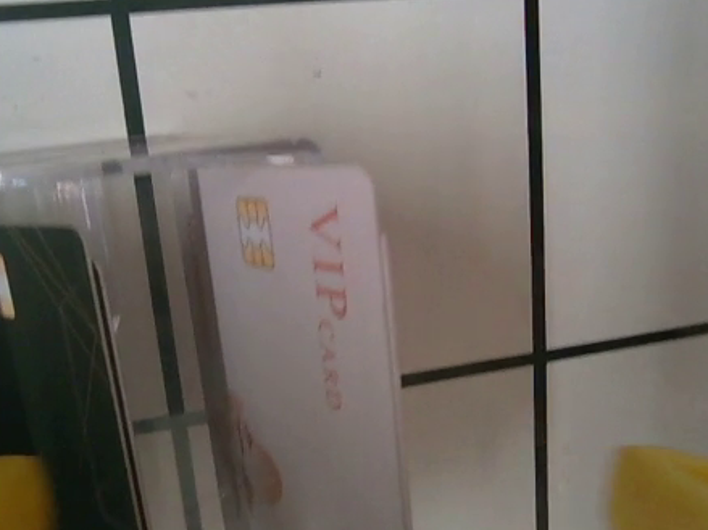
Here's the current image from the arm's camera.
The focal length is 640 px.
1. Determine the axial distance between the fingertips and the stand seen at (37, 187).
approximately 6.6 cm
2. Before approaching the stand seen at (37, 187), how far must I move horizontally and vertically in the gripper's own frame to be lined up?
left by 6.4 cm, up by 2.1 cm
